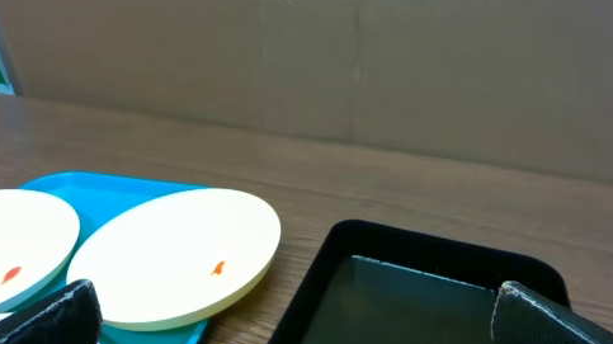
Of point column 241, row 34 and point column 322, row 297, the shallower in depth is point column 322, row 297.
Point column 606, row 3 is more remote from the camera than point column 500, row 259 by 0.11 meters.
The actual distance between point column 606, row 3 and point column 556, row 216 is close to 0.25 meters.
Straight-line distance, point column 241, row 34 to point column 198, row 10: 0.08 meters.
Measured point to point, point column 322, row 297 and point column 500, row 259 are 0.15 meters apart.
Depth-wise, of point column 198, row 10 and point column 556, row 216, the nearer is point column 556, row 216.
The distance from the camera to point column 580, row 80 is 0.51 meters.
